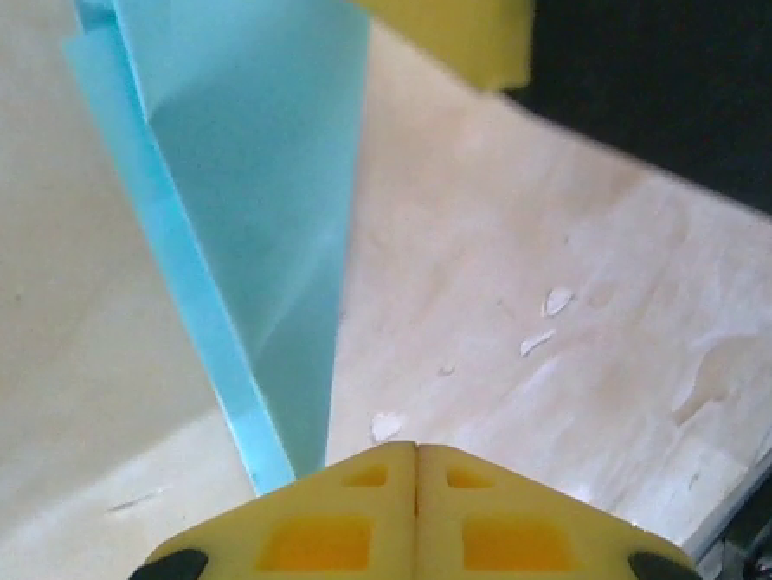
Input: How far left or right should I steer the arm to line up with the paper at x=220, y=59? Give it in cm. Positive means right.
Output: -2.5
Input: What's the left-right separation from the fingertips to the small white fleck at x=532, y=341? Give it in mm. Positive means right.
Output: +25
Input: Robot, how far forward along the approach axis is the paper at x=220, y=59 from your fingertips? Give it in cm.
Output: 1.7
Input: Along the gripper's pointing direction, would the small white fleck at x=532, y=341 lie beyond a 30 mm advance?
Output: yes
